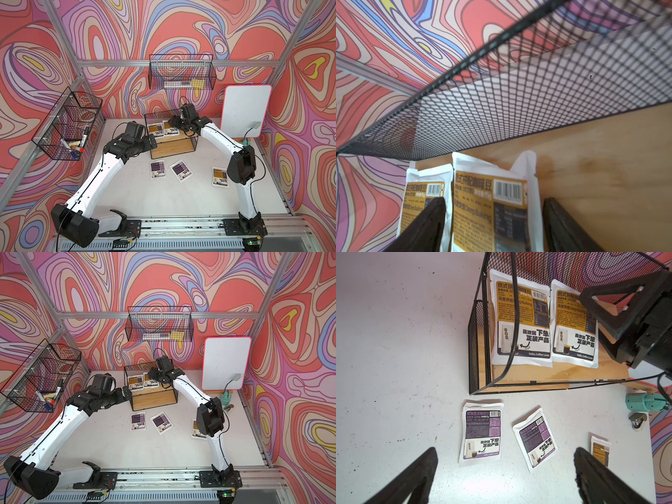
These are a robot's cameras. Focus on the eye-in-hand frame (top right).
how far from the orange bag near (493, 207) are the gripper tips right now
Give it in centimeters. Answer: Roughly 0.4 cm
